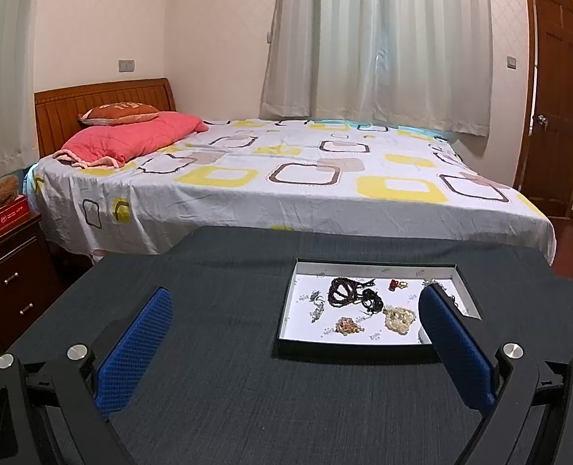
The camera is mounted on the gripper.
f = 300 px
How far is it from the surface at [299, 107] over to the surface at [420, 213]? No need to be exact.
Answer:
1.5 meters
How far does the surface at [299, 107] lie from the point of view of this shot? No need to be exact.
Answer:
2.0 meters
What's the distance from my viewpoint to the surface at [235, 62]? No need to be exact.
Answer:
2.0 meters
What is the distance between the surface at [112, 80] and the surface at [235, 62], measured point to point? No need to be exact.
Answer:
0.9 meters
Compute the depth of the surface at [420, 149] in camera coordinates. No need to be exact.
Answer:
1.4 meters
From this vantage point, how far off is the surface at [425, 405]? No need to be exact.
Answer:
0.3 meters
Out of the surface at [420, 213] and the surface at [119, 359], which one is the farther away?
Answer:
the surface at [420, 213]
